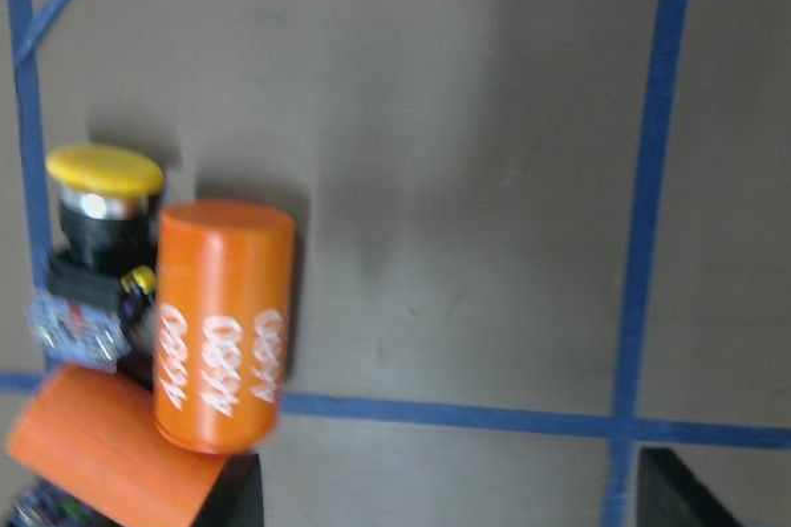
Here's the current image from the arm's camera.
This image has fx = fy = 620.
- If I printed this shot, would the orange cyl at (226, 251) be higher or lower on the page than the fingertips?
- higher
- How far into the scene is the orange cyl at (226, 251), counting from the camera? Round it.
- 0.21 meters
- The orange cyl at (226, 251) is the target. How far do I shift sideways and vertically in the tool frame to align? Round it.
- left: 0.07 meters, up: 0.05 meters
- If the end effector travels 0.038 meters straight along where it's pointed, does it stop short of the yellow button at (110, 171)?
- yes
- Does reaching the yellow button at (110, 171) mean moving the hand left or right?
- left
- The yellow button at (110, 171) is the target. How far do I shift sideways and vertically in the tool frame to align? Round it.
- left: 0.11 meters, up: 0.08 meters
